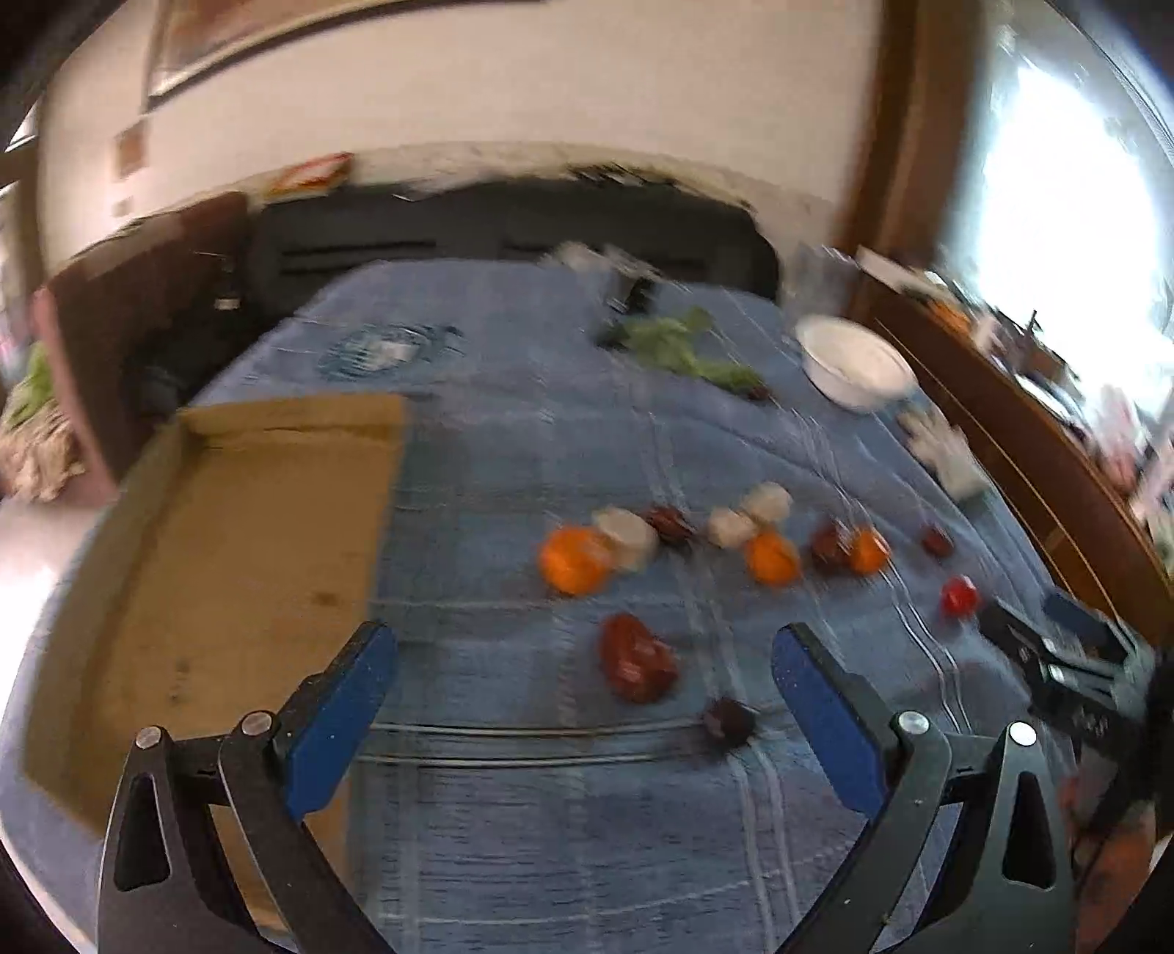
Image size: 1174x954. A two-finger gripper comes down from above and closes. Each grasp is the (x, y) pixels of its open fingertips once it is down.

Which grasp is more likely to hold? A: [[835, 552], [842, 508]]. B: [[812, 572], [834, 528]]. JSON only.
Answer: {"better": "B", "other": "finger_hits_object"}

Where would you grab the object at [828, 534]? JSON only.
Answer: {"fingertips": [[791, 536], [892, 576]]}

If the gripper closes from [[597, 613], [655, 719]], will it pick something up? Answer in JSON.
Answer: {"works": true}

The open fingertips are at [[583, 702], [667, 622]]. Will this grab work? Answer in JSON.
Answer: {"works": true}

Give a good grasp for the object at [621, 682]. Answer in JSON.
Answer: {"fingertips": [[585, 680], [673, 644]]}

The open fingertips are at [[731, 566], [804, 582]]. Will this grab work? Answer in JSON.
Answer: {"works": true}

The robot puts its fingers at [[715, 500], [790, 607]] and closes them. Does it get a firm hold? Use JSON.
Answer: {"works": true}

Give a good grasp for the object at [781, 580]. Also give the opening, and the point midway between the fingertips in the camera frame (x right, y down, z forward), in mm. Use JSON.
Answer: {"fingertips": [[726, 505], [799, 591]], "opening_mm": 76, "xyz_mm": [111, 33, 266]}

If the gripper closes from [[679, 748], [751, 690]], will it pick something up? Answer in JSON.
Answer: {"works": true}

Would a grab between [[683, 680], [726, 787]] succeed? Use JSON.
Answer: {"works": false, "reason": "blocked"}

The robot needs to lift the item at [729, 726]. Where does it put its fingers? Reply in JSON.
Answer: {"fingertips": [[708, 764], [740, 693]]}

